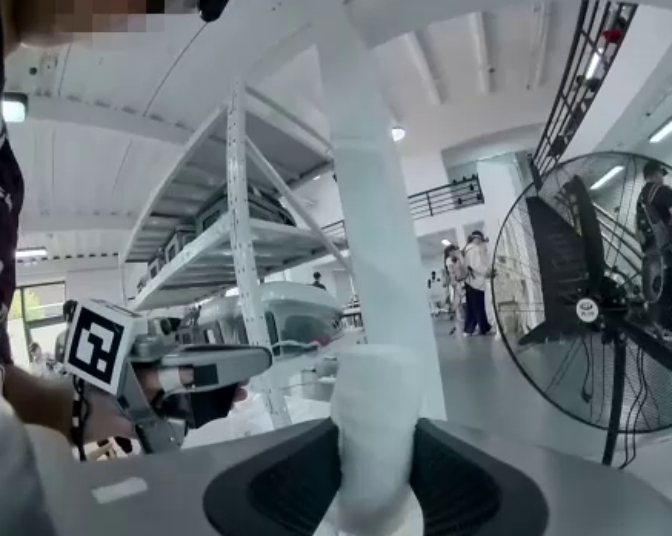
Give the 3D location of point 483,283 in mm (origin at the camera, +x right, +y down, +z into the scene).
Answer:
(1919, 151, 2655)

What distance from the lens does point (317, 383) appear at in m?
2.493

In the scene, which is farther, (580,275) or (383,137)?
(383,137)

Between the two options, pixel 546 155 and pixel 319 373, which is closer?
pixel 319 373

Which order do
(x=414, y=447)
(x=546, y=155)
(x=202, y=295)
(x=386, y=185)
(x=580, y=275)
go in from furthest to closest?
(x=546, y=155)
(x=202, y=295)
(x=386, y=185)
(x=580, y=275)
(x=414, y=447)

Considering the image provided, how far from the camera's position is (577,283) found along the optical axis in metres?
0.407

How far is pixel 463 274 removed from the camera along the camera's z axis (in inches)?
113.88

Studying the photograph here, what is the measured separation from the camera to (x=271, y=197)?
0.971m

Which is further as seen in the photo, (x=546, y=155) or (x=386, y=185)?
(x=546, y=155)

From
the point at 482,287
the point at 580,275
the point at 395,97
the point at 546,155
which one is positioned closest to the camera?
the point at 580,275

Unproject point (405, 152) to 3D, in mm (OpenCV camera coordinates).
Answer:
(1748, -3174, 5932)

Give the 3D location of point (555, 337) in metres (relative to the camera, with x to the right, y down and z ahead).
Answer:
(0.654, 0.187, 0.484)

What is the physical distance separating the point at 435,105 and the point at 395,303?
6.736 metres

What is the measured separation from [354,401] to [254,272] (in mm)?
524

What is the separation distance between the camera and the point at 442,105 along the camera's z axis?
5.190 m

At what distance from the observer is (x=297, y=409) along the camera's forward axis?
45.95 inches

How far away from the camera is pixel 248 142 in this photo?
0.636m

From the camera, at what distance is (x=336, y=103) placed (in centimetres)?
97.1

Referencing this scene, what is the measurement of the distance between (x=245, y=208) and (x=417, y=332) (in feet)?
2.230

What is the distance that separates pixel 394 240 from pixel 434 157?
5.921 meters

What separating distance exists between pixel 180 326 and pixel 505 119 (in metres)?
7.071

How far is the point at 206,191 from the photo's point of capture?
3.796ft

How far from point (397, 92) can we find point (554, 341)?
6437 mm
